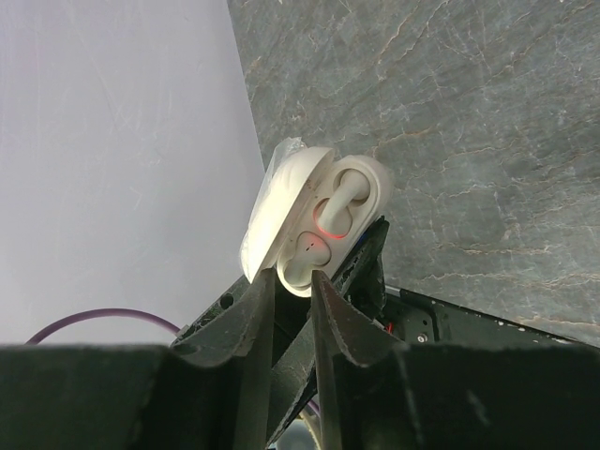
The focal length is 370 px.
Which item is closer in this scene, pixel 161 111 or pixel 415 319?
pixel 415 319

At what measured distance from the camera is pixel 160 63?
24.00 inches

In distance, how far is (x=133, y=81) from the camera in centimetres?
59.0

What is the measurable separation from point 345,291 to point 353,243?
0.026 metres

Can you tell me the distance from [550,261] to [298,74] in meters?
0.363

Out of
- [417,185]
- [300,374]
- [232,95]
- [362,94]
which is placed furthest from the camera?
[232,95]

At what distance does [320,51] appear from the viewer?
0.439 meters

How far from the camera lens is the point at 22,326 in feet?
1.775

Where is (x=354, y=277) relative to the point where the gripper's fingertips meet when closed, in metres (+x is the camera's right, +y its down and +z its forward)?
(0.026, 0.002, 0.007)

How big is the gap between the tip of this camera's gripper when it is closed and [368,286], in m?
0.054

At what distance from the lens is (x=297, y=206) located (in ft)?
0.429

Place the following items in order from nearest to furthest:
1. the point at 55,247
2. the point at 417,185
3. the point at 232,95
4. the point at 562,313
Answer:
the point at 562,313, the point at 417,185, the point at 55,247, the point at 232,95

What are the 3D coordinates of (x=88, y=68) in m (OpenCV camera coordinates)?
(-0.321, -0.240, 0.556)

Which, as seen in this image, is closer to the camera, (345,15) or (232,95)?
(345,15)

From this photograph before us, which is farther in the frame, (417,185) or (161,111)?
(161,111)

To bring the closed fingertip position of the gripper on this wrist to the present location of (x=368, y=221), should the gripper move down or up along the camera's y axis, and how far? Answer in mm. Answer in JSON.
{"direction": "up", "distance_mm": 22}

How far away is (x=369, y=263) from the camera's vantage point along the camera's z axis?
167 millimetres

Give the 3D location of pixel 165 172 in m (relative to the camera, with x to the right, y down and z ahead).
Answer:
(-0.230, -0.091, 0.632)

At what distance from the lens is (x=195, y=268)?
2.225 feet

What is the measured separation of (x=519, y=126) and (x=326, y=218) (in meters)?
0.229

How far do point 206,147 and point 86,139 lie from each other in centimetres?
19.1

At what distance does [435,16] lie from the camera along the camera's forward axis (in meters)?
0.309

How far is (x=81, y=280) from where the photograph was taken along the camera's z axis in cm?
57.8

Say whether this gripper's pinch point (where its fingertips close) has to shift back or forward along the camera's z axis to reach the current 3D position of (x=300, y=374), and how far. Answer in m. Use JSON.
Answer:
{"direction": "forward", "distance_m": 0.022}

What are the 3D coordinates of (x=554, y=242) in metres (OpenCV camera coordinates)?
(0.200, 0.013, 0.284)

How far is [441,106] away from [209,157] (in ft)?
1.473

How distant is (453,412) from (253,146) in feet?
2.312
